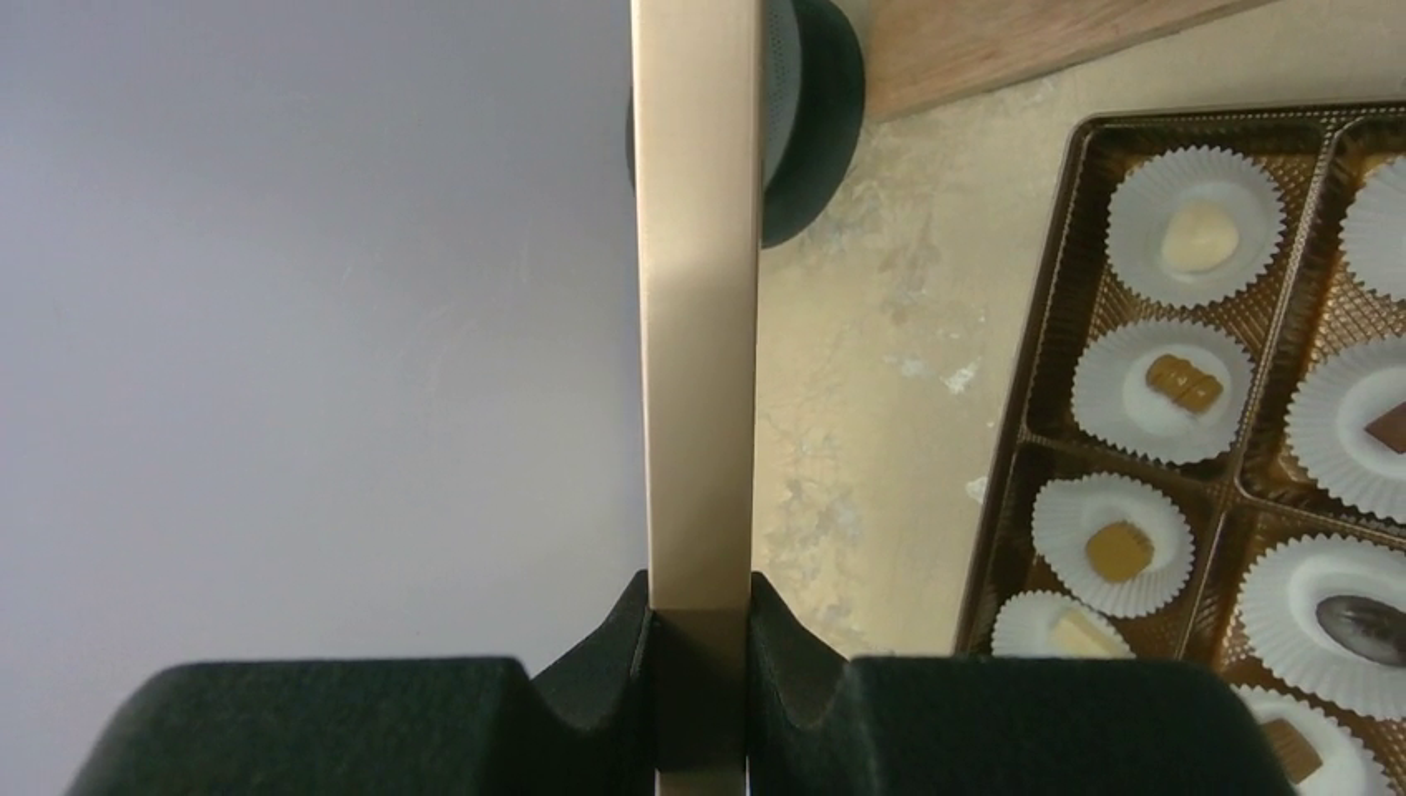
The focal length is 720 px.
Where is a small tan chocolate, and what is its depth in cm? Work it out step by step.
Pixel: (1119, 546)
Edges: (1094, 568), (1144, 534)
Size in pixels = sqrt((1144 - 1094)**2 + (568 - 534)**2) = 60 px
Actual size ~ 3.0 cm
Distance from the camera = focal length * actual size / size in pixels = 720 * 3.0 / 60 = 36.0 cm
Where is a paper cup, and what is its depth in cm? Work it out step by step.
Pixel: (1207, 178)
Edges: (1195, 148), (1195, 304)
Size in pixels = 304 - 148 = 156 px
Actual size ~ 7.1 cm
Distance from the camera = focal length * actual size / size in pixels = 720 * 7.1 / 156 = 32.8 cm
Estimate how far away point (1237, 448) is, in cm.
30.4
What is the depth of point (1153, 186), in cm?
34.3
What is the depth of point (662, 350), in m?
0.097
